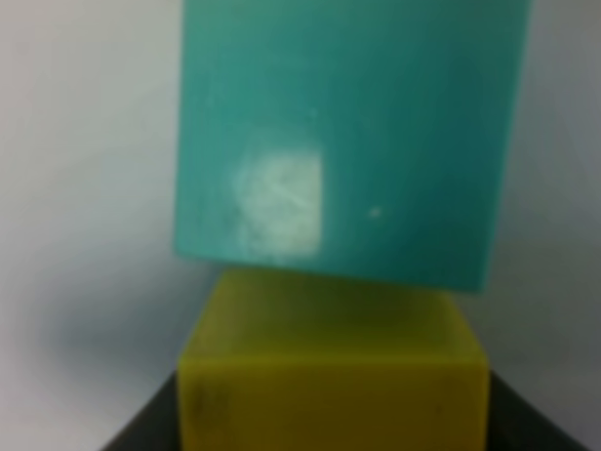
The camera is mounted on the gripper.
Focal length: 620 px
pixel x=494, y=314 depth estimate: 0.140 m
pixel x=55, y=57 depth estimate: 0.136 m
camera-to-pixel x=128, y=240 distance: 0.142 m
